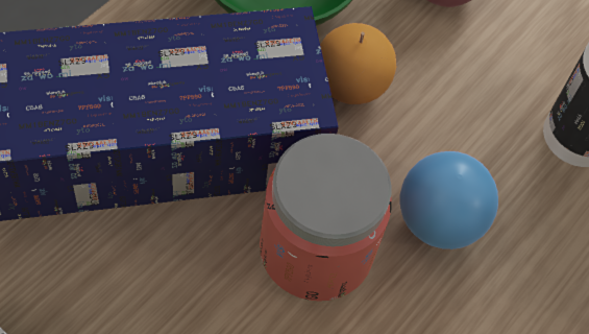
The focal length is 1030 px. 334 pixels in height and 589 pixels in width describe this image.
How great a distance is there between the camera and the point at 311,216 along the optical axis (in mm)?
615

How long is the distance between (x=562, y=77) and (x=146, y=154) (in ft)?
1.121

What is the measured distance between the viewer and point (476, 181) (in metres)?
0.676

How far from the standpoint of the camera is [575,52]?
816 millimetres

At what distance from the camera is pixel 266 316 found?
68.6cm

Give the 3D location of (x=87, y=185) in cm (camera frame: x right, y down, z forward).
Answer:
(-13.6, 1.2, 68.0)

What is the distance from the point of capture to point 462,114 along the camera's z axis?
2.553ft

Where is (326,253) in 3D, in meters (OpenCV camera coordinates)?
(0.020, 0.052, 0.625)

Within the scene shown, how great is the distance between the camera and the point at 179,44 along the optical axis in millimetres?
690

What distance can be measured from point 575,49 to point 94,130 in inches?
15.50

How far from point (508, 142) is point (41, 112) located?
13.39 inches

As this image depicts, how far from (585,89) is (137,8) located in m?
0.342

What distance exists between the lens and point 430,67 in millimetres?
797

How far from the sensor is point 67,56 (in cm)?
67.7
